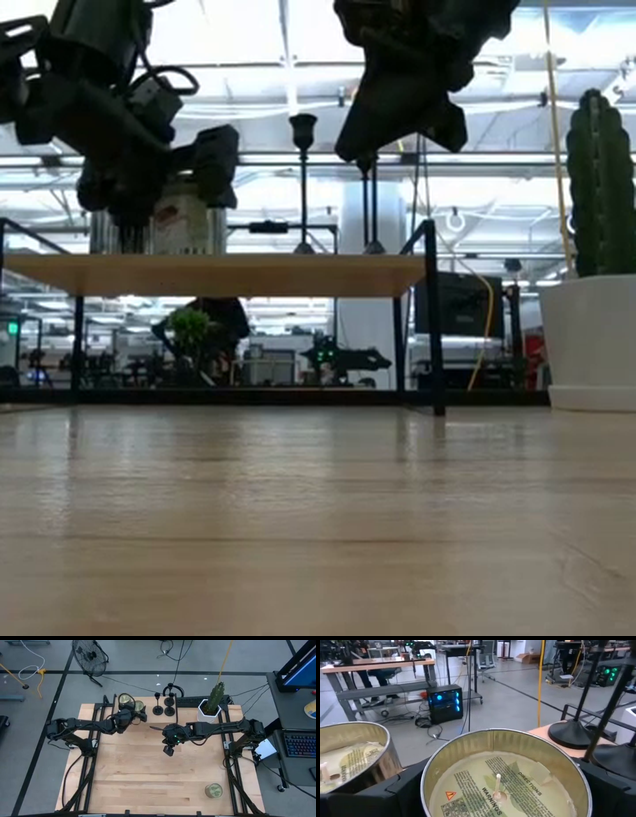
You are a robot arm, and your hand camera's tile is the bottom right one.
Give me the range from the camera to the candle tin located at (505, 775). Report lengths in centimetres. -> ~10.4 centimetres
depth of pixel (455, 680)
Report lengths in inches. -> ~130.2 inches
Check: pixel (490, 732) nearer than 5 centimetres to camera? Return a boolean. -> false
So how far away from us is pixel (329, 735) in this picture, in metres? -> ~0.115 metres
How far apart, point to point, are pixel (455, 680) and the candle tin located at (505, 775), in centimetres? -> ~340.9 centimetres
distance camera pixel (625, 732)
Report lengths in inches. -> ~14.3 inches
